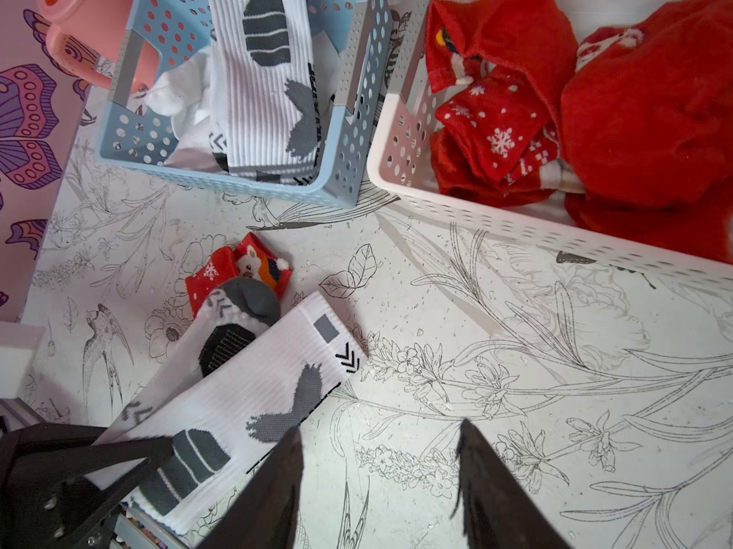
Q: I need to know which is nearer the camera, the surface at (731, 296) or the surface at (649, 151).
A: The surface at (649, 151) is closest.
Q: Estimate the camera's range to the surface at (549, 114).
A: Roughly 20.5 cm.
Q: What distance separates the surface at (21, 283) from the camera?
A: The surface at (21, 283) sits about 57.6 cm away.
